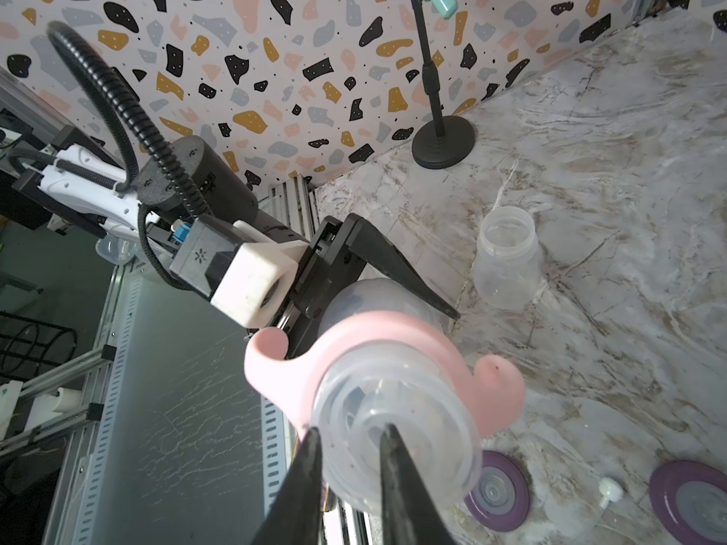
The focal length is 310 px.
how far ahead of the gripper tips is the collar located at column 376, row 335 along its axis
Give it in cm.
Estimated 2.7 centimeters.

